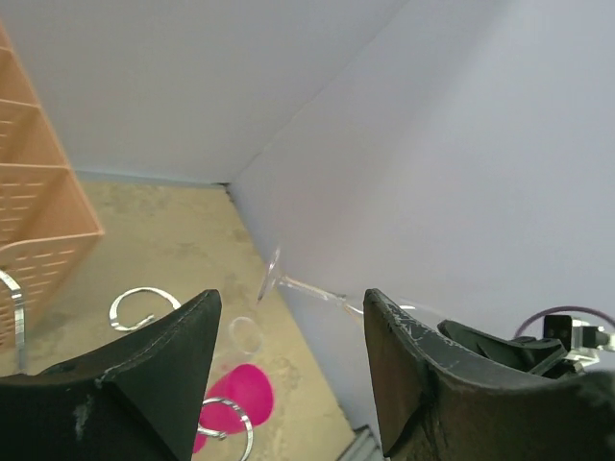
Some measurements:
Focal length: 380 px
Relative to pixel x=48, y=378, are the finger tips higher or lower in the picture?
higher
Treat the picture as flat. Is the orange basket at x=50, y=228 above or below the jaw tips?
above
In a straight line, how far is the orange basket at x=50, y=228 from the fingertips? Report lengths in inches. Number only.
14.6
